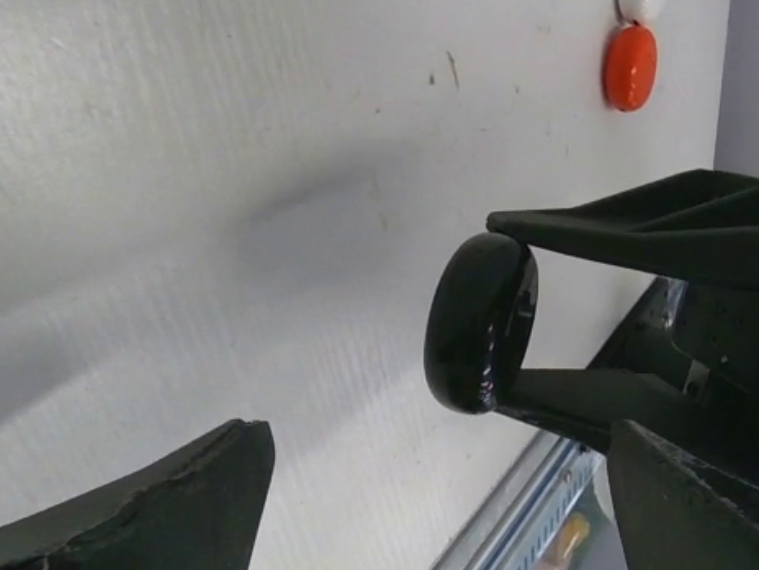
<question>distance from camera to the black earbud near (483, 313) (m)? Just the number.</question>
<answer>0.156</answer>
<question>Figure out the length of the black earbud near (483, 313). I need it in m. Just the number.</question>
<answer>0.047</answer>
